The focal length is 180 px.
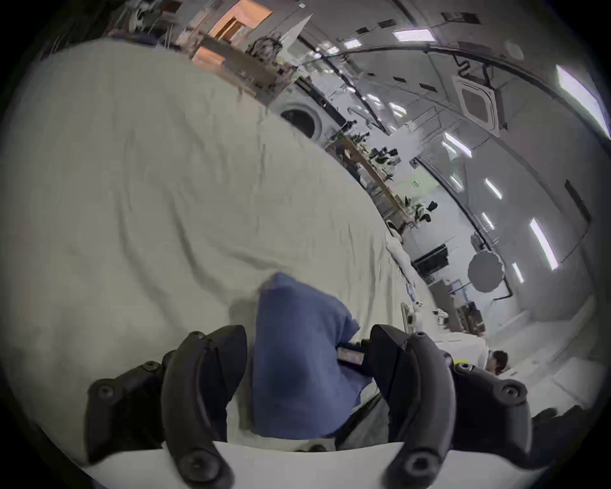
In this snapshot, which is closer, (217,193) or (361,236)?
(217,193)

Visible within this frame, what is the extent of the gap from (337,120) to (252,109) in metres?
1.07

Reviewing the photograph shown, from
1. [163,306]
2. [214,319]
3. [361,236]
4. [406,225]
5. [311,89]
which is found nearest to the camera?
[163,306]

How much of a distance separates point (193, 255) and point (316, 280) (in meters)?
0.19

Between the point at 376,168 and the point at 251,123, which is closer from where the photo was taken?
the point at 251,123

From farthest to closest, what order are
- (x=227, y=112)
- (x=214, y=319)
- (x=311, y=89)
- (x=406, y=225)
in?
(x=406, y=225) → (x=311, y=89) → (x=227, y=112) → (x=214, y=319)

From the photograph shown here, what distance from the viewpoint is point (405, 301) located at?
25.43 inches

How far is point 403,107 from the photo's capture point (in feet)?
17.81

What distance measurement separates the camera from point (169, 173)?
0.17 meters

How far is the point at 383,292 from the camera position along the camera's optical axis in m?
0.50

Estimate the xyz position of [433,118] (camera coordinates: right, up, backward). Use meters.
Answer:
(4.840, 4.802, -4.621)

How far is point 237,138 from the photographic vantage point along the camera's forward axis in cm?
33.8

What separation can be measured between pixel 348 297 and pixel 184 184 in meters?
0.34

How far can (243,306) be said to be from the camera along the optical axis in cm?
17.5

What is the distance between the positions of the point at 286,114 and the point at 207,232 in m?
1.49

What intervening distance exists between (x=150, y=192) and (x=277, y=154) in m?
0.36

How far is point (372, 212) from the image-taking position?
3.320ft

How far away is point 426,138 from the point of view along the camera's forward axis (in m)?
5.26

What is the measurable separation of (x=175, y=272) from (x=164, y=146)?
0.18 meters

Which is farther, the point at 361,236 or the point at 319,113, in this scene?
the point at 319,113

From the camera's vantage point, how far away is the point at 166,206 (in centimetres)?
15.5

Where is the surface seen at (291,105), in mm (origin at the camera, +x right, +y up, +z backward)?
(-110, 1109, -1158)

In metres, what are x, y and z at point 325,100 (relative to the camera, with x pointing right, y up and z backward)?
(0.158, 1.159, -1.143)
